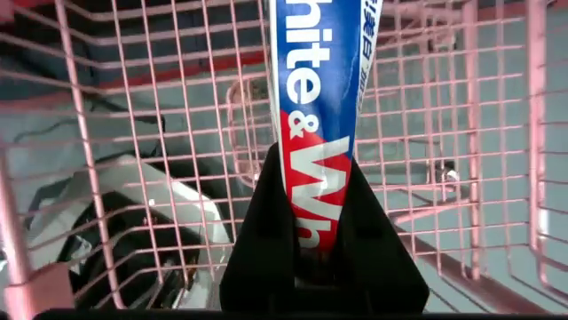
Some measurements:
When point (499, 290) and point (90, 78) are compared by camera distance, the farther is point (90, 78).
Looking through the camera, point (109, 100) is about 78.6 centimeters away.
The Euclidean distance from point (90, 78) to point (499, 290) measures 90.1 centimeters.
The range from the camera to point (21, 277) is 15.6 centimeters.
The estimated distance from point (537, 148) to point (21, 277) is 41.7 centimeters.
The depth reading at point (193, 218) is 65.9 centimeters.
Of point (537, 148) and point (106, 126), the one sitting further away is point (106, 126).
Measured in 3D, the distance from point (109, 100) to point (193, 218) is 42.0 centimeters.
